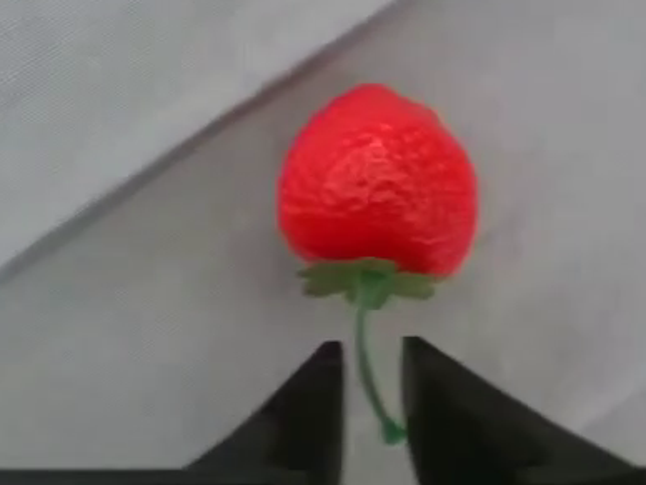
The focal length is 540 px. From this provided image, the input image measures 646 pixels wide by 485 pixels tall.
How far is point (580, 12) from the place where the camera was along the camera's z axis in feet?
0.421

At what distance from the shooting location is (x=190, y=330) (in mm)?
124

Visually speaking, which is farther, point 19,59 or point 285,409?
point 19,59

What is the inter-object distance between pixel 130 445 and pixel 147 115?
0.076 m

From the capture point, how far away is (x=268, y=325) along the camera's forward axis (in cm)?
12.5

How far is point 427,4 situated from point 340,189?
2.34 inches

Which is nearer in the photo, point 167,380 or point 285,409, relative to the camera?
point 285,409

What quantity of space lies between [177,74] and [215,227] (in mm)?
35

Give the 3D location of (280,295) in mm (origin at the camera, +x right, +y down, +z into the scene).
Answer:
(-10, 12, 125)

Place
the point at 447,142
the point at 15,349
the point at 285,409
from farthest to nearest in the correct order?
the point at 15,349 → the point at 447,142 → the point at 285,409

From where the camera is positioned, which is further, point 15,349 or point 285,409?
point 15,349

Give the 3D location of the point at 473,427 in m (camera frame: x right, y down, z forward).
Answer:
(0.019, 0.023, 0.067)

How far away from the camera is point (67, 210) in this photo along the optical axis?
0.391 feet

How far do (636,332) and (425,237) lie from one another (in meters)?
0.078

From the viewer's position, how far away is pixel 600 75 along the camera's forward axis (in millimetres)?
130

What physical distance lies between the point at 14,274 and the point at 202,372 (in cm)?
4.7

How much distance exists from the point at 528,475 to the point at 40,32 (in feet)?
0.406

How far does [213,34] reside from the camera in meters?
0.120

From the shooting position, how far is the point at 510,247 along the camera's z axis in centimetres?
13.0

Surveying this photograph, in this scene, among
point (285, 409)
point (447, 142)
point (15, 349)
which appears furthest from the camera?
point (15, 349)

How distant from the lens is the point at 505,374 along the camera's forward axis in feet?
0.433

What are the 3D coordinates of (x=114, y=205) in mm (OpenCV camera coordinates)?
(-47, -8, 120)

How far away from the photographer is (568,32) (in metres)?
0.128
